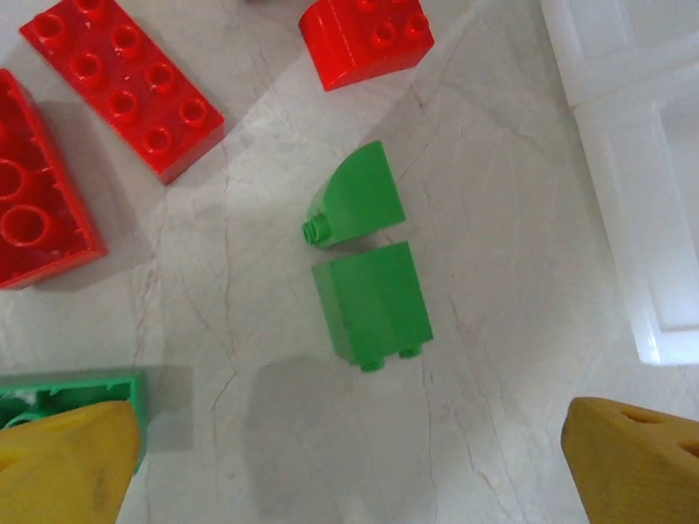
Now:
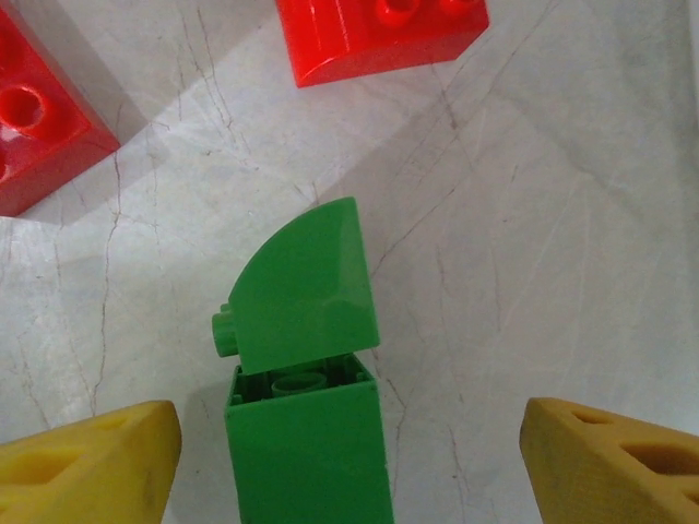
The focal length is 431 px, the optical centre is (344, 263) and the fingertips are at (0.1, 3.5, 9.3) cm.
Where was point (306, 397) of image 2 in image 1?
[372, 252]
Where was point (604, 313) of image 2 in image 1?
[532, 213]
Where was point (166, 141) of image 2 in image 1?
[251, 131]
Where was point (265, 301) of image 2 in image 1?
[343, 199]
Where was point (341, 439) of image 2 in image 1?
[396, 275]
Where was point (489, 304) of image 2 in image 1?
[460, 213]
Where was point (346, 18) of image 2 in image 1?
[351, 47]
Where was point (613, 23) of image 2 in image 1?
[505, 36]
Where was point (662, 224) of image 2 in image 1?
[557, 154]
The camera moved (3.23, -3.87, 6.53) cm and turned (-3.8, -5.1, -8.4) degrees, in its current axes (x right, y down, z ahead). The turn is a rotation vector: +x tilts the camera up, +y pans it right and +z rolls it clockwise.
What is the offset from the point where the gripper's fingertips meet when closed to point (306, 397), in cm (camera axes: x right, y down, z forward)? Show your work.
Match in image 1: (372, 252)
Lens distortion: small
Without the rotation = (372, 252) rotated by (3.8, 5.1, 8.4) degrees = (414, 230)
Parallax in y = 230 - 397 = -167 px
Pixels from centre = 230 - 263 = -33 px
Depth = (focal length * move down - pixels from centre * move ahead) / parallax = (431 * (-3.87) - (-33) * 6.53) / (-167) = (-1667.97 - (-215.49)) / (-167) = -1452.48 / (-167) = 8.7 cm
Right of the camera = (x - centre x) * depth / focal length = (306 - 344) * 8.7 / 431 = -0.8 cm
Down from the camera = (y - centre y) * depth / focal length = (397 - 263) * 8.7 / 431 = 2.7 cm
Offset = (right, down, depth) - fingertips = (-0.8, 2.7, 8.7) - (0.1, 3.5, 9.3) = (-0.9, -0.8, -0.6) cm
Between the fingers? yes
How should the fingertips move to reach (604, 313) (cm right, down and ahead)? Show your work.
Match in image 1: (532, 213)
Lens distortion: small
Without the rotation = (532, 213) rotated by (3.8, 5.1, 8.4) degrees = (589, 213)
Parallax in y = 213 - 313 = -100 px
Pixels from centre = 213 - 263 = -50 px
Depth = (focal length * move down - pixels from centre * move ahead) / parallax = (431 * (-3.87) - (-50) * 6.53) / (-100) = (-1667.97 - (-326.5)) / (-100) = -1341.47 / (-100) = 13.4 cm
Right of the camera = (x - centre x) * depth / focal length = (604 - 344) * 13.4 / 431 = 8.1 cm
Down from the camera = (y - centre y) * depth / focal length = (313 - 263) * 13.4 / 431 = 1.6 cm
Offset = (right, down, depth) - fingertips = (8.1, 1.6, 13.4) - (0.1, 3.5, 9.3) = (8.0, -1.9, 4.1) cm
Between the fingers? no
